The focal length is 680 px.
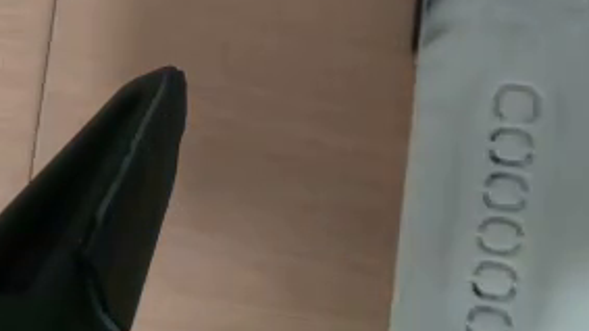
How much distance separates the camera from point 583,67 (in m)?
0.140

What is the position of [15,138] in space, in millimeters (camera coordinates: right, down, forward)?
(-65, -7, 173)

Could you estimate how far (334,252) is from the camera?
0.164 meters

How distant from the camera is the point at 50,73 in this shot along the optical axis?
17.2 centimetres

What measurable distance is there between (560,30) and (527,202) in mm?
39

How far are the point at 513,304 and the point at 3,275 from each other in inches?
4.02

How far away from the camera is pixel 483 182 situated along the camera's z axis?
14.6 cm

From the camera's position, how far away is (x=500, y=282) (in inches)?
5.76

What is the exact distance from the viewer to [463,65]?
0.147m

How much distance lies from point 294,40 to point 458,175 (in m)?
0.051

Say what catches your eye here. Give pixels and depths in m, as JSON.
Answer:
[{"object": "blade", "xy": [515, 252], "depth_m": 0.145}]

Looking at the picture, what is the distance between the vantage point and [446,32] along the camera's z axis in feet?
0.483

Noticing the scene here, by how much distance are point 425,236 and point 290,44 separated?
55mm

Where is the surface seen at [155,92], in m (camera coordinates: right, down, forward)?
(-0.023, -0.012, 0.117)

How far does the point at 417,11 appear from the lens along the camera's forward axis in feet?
0.502
